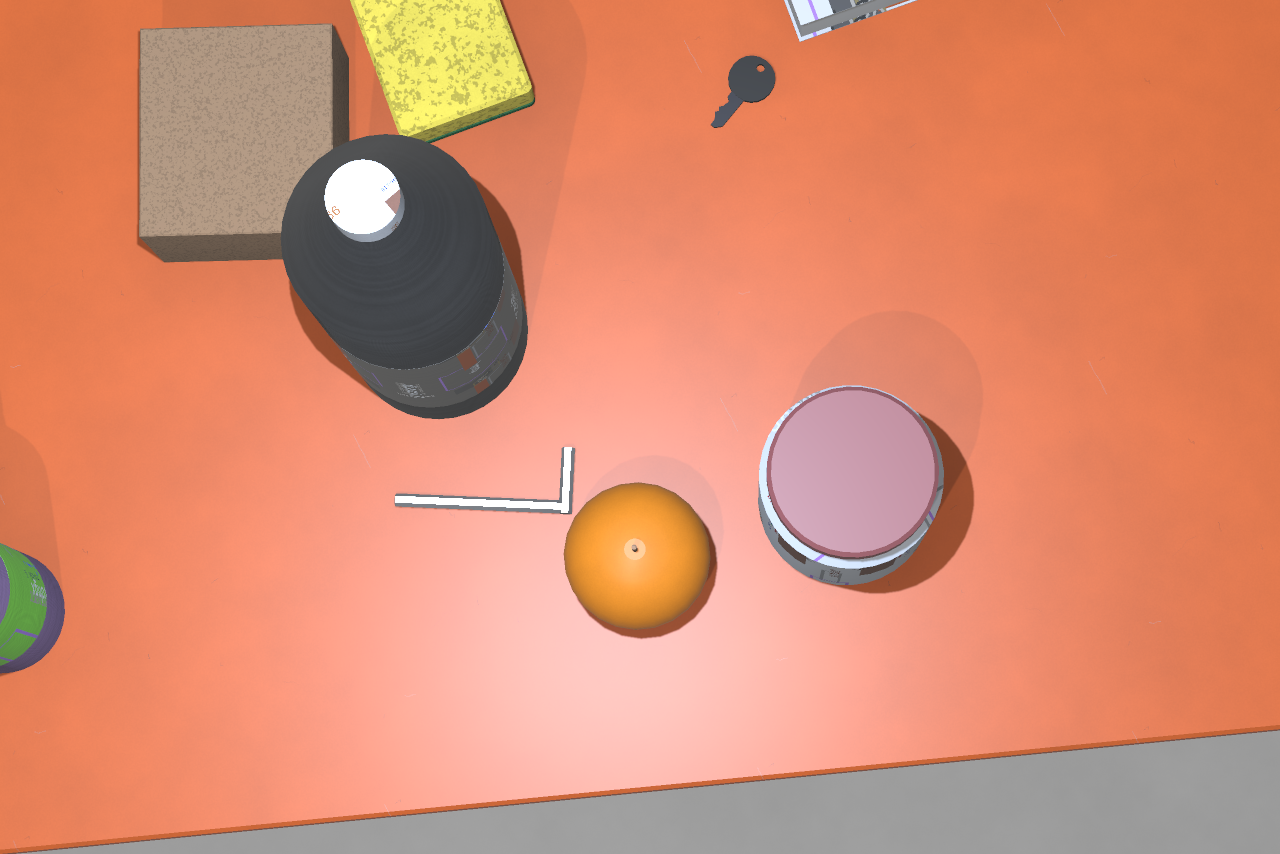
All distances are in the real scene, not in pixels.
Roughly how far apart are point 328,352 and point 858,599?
287 millimetres

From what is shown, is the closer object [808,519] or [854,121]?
[808,519]

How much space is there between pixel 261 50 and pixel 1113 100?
16.49 inches

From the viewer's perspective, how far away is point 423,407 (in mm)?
1487

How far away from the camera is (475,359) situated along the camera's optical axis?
1.41 m

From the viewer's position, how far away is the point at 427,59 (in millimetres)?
1519

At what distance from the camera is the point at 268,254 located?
152.5cm

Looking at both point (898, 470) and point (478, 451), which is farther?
point (478, 451)

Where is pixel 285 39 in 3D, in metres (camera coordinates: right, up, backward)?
(-0.170, 0.186, -1.487)

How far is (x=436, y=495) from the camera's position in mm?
1516

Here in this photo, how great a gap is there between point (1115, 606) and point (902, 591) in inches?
4.05

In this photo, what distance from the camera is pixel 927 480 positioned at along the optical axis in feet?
4.60

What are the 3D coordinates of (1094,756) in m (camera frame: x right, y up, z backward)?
(0.327, -0.237, -2.231)

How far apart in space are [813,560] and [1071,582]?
15.6 centimetres

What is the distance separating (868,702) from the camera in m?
1.50

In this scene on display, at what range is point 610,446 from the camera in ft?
4.99
